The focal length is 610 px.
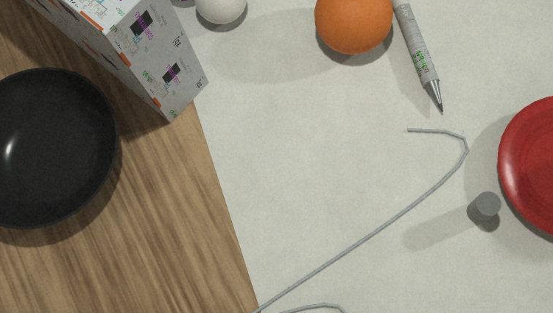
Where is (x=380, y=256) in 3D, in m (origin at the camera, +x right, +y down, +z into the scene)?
(0.101, 0.098, 0.591)

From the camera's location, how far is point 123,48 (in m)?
0.487

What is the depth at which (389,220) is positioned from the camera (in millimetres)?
597

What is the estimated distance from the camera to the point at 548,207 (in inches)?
23.02

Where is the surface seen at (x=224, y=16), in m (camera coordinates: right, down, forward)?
(-0.055, -0.147, 0.639)

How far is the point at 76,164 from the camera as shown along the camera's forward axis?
64.0 cm

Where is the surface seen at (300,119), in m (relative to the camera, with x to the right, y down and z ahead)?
(0.025, -0.039, 0.637)

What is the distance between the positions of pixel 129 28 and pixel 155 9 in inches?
1.05

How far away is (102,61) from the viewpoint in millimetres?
632

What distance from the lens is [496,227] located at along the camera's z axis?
590 millimetres

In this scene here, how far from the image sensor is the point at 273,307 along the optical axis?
586mm

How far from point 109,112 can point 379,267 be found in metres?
0.310

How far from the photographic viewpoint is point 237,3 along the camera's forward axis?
63.6 cm

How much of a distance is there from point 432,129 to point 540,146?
0.353ft

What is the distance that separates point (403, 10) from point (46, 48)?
1.300 ft

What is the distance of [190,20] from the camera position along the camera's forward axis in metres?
0.681
